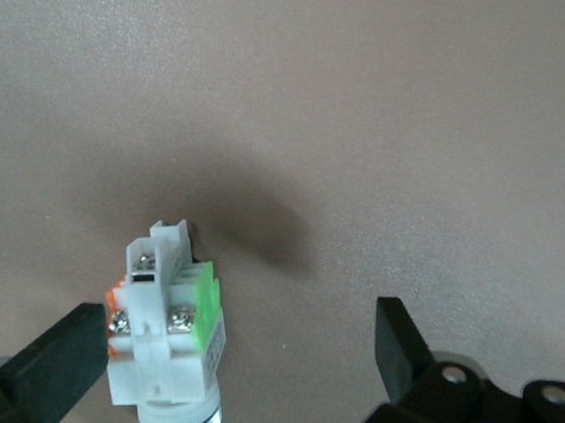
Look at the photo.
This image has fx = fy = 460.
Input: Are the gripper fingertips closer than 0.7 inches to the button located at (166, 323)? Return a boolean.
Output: false
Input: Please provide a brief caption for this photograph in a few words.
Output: Electrical switch component near black gripper fingers
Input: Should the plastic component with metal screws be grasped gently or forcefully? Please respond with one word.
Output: Gently
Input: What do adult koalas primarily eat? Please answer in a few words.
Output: Primarily eucalyptus leaves
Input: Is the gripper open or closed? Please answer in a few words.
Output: The gripper is open
